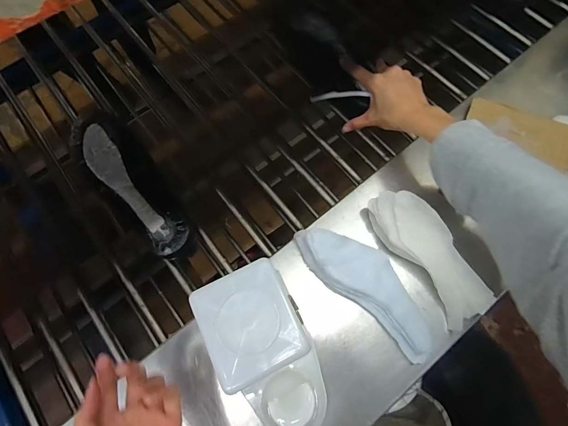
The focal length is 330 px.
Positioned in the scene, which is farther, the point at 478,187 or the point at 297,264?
the point at 297,264

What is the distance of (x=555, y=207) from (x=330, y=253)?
0.780 feet

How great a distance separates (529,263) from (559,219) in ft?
0.169

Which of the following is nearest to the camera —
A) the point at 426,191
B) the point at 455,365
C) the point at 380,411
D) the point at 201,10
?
the point at 380,411

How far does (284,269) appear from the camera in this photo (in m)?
0.464

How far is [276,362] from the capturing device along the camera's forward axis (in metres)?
0.337

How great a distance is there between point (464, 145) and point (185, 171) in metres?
0.698

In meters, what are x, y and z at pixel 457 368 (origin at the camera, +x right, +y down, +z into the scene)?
(0.298, 0.267, 0.573)

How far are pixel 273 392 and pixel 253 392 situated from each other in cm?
2.4

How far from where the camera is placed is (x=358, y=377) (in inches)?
16.51

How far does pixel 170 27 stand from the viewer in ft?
3.147

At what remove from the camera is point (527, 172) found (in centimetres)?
32.5

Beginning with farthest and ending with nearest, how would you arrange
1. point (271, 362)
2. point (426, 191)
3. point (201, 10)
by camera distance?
point (201, 10) > point (426, 191) > point (271, 362)

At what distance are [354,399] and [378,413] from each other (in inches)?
1.22

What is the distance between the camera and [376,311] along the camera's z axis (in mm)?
430

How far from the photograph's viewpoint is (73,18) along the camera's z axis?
888 mm

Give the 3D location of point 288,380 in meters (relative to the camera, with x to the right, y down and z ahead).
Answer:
(0.005, 0.194, 0.390)

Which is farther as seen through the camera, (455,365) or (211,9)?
(211,9)

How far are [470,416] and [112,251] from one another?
0.827 metres

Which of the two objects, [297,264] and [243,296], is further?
[297,264]

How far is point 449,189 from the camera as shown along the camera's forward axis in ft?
1.342

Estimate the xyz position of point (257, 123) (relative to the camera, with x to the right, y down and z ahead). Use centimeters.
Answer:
(-8.1, -27.1, 100.3)

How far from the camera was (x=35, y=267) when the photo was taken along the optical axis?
3.163 feet
